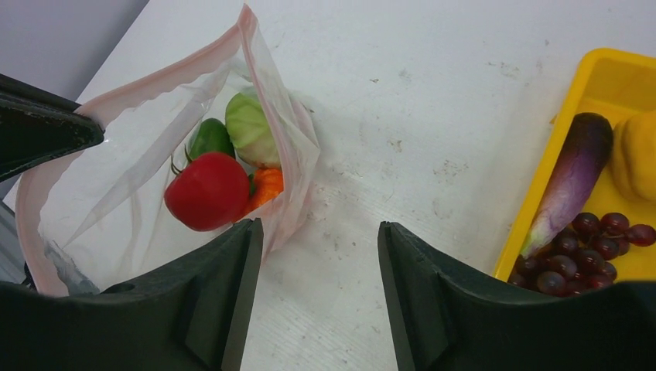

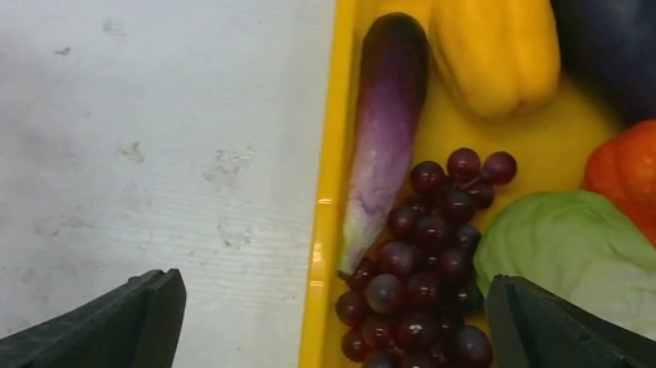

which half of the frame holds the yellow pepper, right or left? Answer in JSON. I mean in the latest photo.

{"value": "right"}

